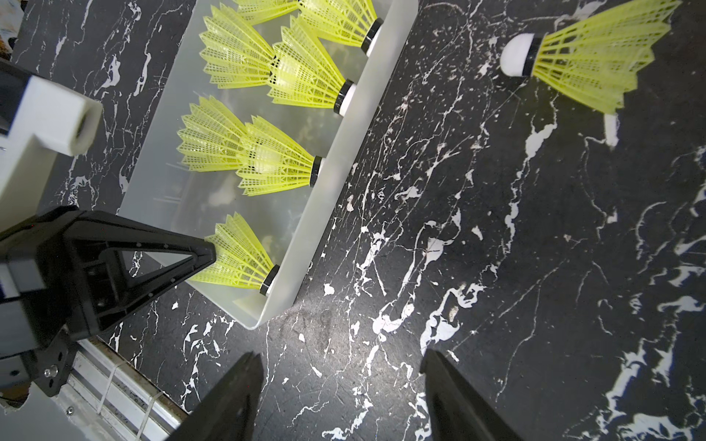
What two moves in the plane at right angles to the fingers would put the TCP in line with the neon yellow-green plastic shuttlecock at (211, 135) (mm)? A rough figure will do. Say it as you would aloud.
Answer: One hundred thirteen millimetres left, fifty-seven millimetres up
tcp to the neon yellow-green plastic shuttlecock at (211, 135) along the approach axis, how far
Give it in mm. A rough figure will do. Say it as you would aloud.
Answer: One hundred fifty-five millimetres
